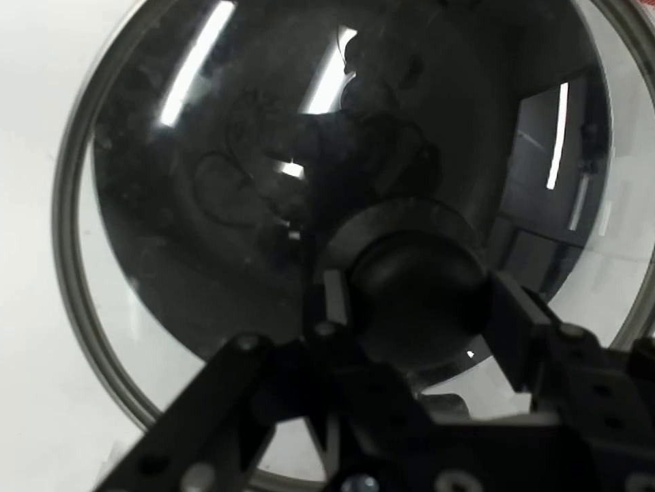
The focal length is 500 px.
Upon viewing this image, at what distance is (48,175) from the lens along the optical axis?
0.347m

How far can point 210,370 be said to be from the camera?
4.22 inches

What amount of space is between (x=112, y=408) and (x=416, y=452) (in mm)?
377

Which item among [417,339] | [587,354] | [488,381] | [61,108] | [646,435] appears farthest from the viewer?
[488,381]

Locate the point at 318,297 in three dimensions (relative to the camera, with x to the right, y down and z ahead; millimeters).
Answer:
(-3, 16, 151)

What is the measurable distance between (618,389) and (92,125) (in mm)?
179

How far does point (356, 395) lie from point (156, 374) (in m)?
0.333

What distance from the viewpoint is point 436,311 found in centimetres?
15.7

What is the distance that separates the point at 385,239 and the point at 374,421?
7.8 centimetres

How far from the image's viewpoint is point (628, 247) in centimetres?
37.6

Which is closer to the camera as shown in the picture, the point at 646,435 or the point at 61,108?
the point at 646,435

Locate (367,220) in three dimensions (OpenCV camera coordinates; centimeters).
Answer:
(1.3, -0.8, 16.5)

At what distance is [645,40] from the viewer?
0.187m

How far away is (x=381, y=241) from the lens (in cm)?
15.8

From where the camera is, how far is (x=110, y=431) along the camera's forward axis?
15.77 inches

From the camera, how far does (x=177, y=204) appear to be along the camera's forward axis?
0.647 feet

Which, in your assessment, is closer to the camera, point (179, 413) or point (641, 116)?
point (179, 413)
